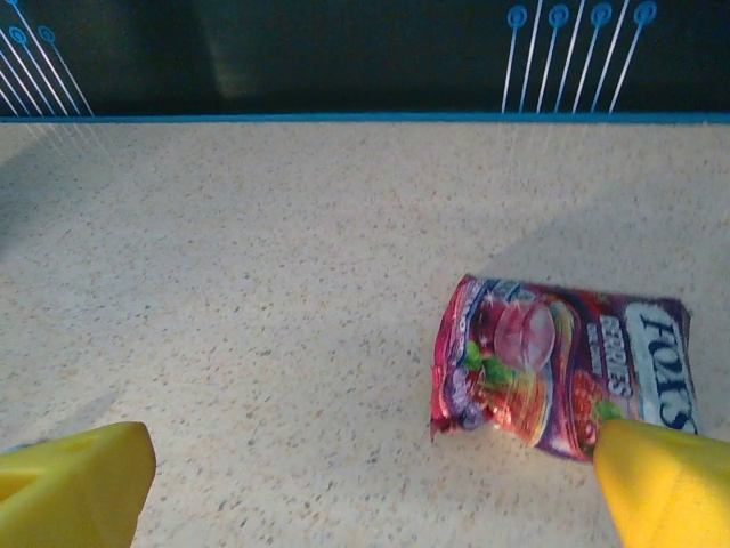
am i left of the crinkled red candy packet at <559, 365>
yes

How far forward along the gripper's pointing direction does the crinkled red candy packet at <559, 365> sit relative to the gripper's fingertips? Use cm.
11.7

